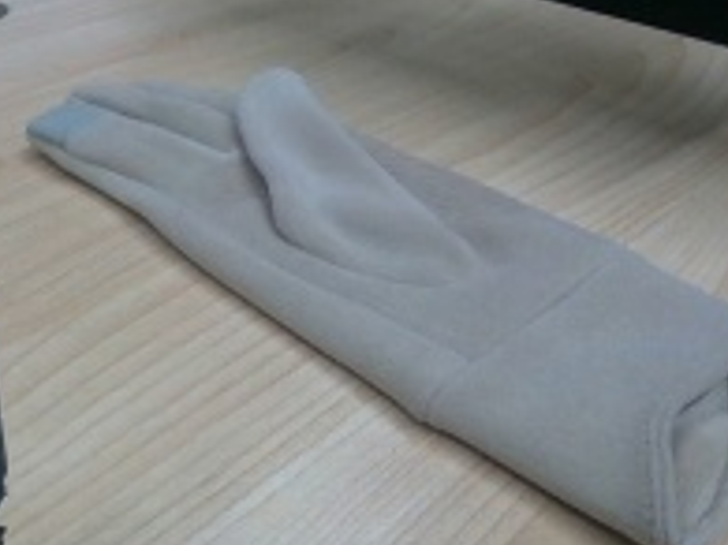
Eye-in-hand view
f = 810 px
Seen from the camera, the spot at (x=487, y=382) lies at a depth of 19.2 cm.
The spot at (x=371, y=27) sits 41.1 cm from the camera.
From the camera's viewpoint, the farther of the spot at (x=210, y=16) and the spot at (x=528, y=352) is the spot at (x=210, y=16).
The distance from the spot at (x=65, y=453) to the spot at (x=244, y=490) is 4.0 cm.
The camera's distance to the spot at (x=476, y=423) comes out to 18.0 cm.
